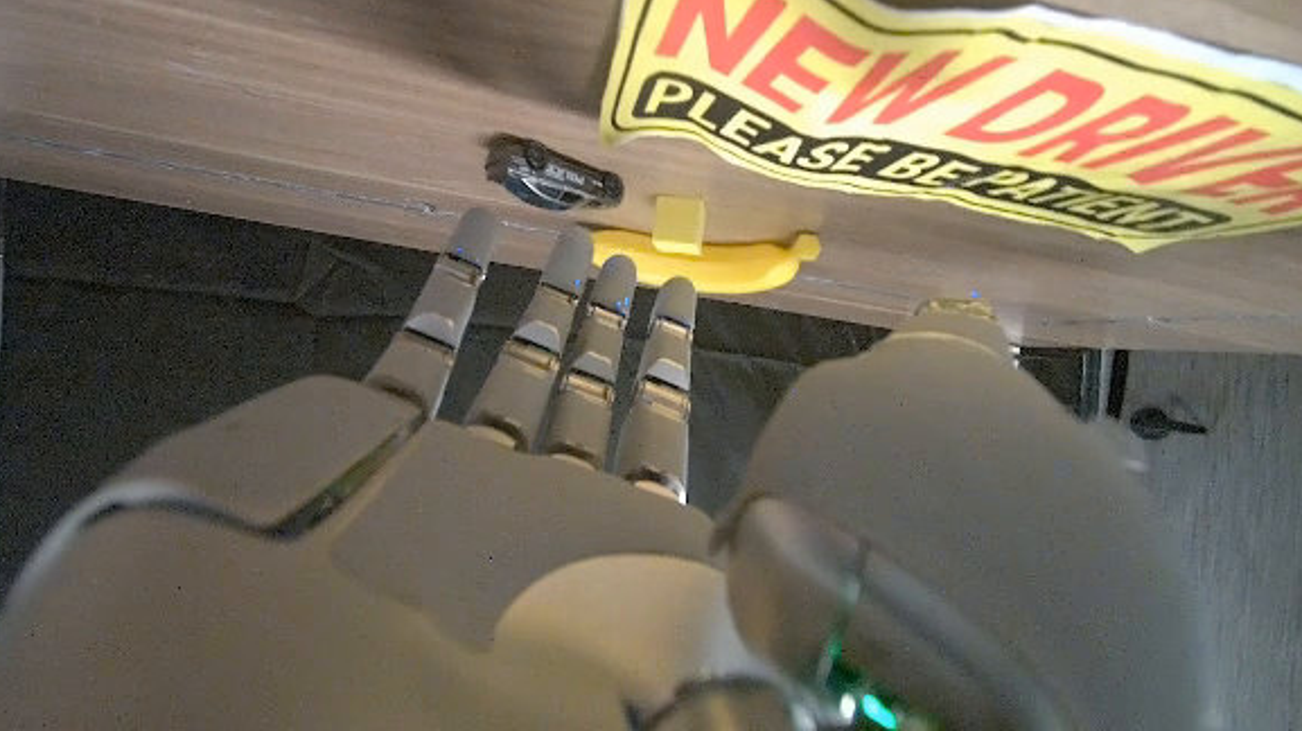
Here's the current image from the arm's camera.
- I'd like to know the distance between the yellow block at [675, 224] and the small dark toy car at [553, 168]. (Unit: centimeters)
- 8.2 cm
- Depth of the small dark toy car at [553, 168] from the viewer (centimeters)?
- 24.3 cm
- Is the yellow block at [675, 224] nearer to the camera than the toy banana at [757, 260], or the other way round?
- The yellow block
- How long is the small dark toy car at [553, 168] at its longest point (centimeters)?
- 6.8 cm
